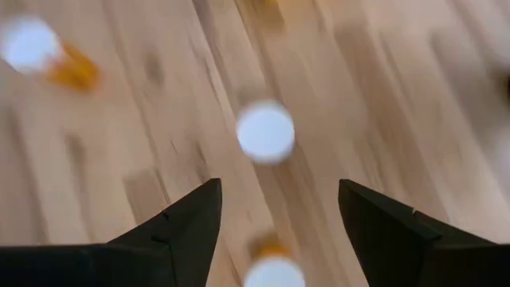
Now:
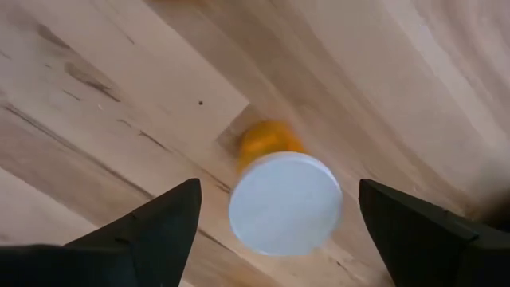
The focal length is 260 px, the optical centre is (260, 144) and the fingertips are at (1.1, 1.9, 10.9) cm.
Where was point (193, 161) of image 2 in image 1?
[229, 251]
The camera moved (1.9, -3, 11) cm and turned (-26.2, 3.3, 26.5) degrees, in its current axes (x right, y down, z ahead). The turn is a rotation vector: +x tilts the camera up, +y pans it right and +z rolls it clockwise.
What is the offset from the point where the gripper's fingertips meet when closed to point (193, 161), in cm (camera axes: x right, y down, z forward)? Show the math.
Same point in image 1: (229, 251)
Lens distortion: small
Without the rotation = (229, 251) rotated by (26.2, -3.3, -26.5) degrees = (238, 136)
Disparity in x = 238 - 193 = 45 px
Pixels from centre = 238 - 260 = -22 px
Depth = (focal length * move right - pixels from centre * move ahead) / disparity = (260 * 1.9 - (-22) * 11) / 45 = (494 - (-242)) / 45 = 736 / 45 = 16.4 cm
Right of the camera = (x - centre x) * depth / focal length = (193 - 260) * 16.4 / 260 = -4.2 cm
Down from the camera = (y - centre y) * depth / focal length = (161 - 144) * 16.4 / 260 = 1.1 cm
From the fingertips = (right, down, depth) - fingertips = (-4.2, 1.1, 16.4) - (1.1, 1.9, 10.9) = (-5.3, -0.8, 5.5) cm
Would closing now pinch that exact spot? no
